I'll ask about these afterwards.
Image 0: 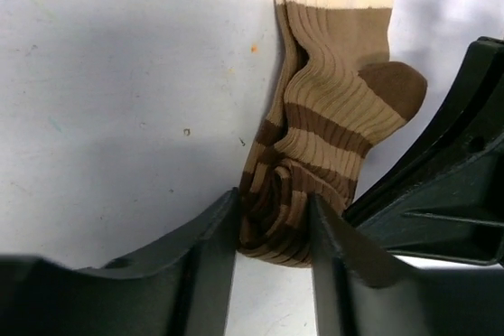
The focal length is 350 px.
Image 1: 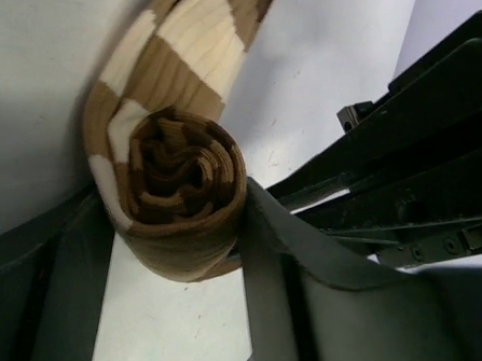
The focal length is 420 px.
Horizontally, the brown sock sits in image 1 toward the left.
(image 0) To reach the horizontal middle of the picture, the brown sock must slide left.
